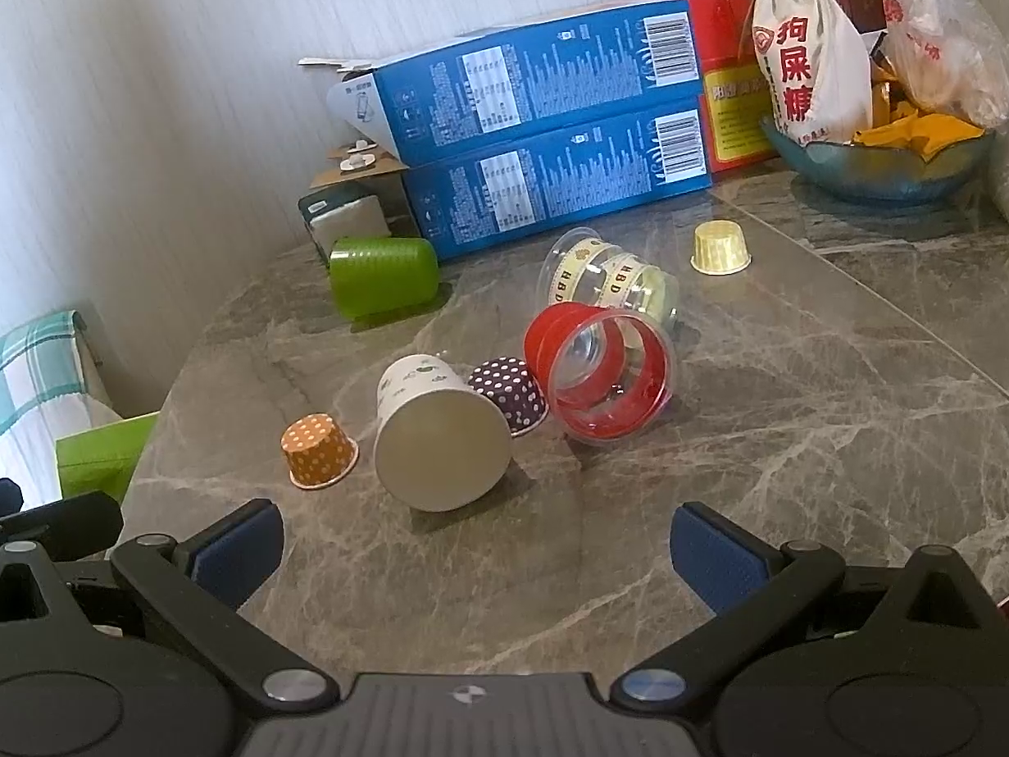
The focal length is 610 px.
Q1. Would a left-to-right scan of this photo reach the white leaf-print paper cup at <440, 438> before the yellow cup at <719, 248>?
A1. yes

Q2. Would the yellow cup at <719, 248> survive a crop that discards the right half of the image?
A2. no

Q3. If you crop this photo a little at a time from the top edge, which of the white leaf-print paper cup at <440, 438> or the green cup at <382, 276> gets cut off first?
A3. the green cup

